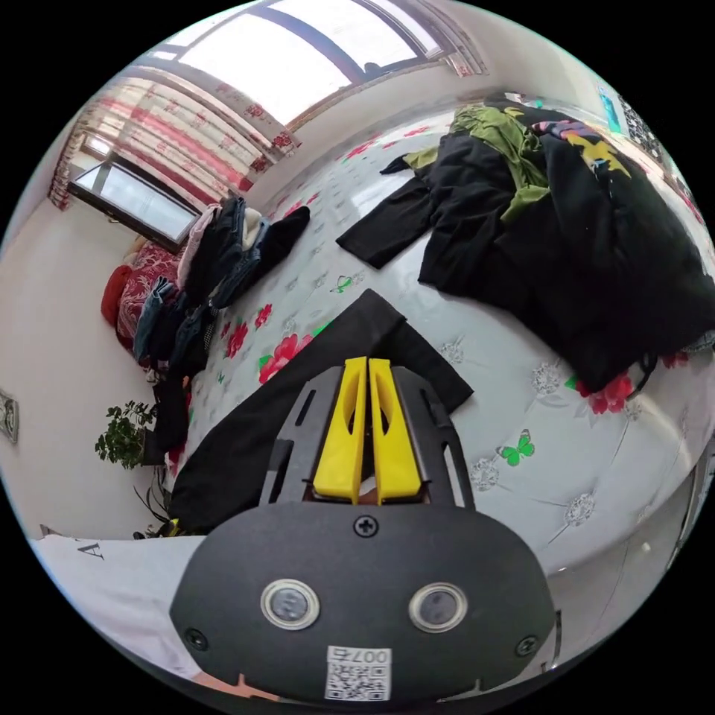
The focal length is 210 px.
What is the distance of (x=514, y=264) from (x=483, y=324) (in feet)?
0.313

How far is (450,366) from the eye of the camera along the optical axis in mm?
270

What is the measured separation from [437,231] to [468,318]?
17.9 cm

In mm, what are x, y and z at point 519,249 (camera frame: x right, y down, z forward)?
(194, -138, 182)

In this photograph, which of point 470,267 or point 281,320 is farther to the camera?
point 281,320

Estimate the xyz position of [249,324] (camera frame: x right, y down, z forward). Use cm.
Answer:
(-40.6, -15.1, 71.8)

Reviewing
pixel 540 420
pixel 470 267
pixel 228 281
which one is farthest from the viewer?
pixel 228 281

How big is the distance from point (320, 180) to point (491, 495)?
5.337ft

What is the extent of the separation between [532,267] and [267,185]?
2202 mm

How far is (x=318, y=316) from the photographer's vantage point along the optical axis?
47.7cm

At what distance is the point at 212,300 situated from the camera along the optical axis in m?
0.863

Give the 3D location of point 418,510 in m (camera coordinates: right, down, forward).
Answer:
(0.017, 0.041, 0.049)

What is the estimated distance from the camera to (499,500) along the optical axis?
0.597 feet

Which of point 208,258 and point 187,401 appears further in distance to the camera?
point 187,401

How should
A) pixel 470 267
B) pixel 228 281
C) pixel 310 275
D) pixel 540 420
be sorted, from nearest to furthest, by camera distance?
1. pixel 540 420
2. pixel 470 267
3. pixel 310 275
4. pixel 228 281

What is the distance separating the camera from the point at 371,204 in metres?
0.549

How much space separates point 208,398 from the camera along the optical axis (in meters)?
0.740

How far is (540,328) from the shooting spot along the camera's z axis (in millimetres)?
202

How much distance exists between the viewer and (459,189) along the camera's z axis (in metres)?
0.286

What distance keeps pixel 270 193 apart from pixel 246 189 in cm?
24.3

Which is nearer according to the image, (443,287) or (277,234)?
(443,287)

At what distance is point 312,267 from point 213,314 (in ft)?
2.775

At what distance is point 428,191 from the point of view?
411mm
